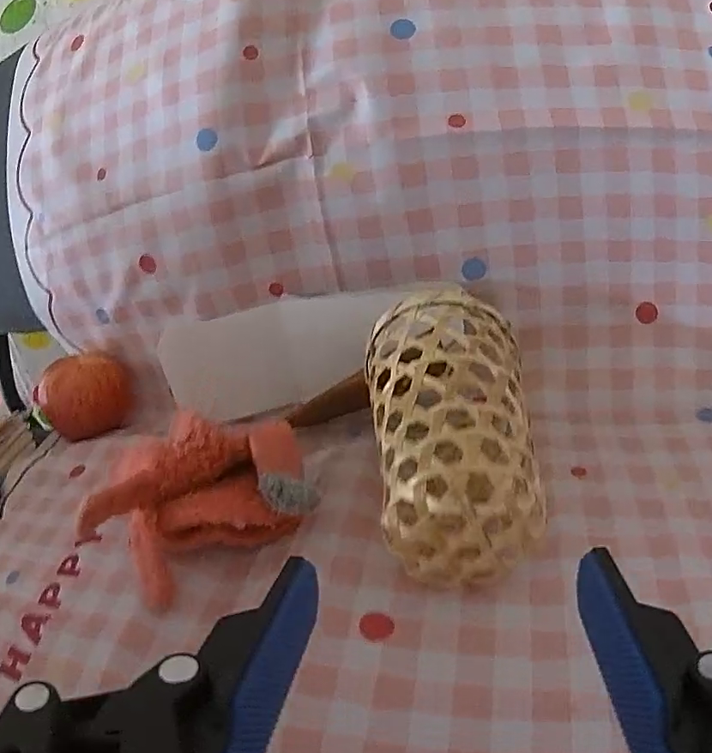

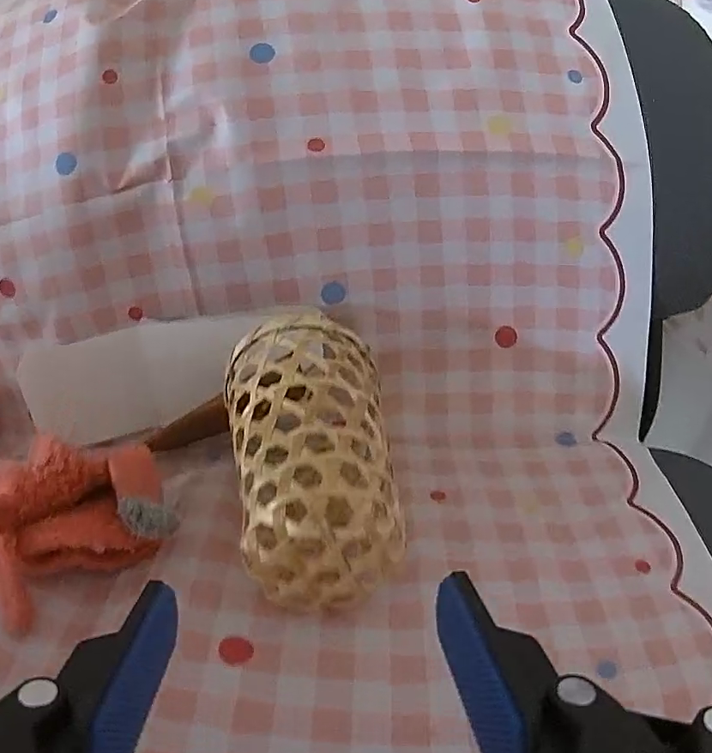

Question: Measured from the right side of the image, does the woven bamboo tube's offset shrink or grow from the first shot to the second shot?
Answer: Grow.

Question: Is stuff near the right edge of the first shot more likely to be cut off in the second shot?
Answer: No.

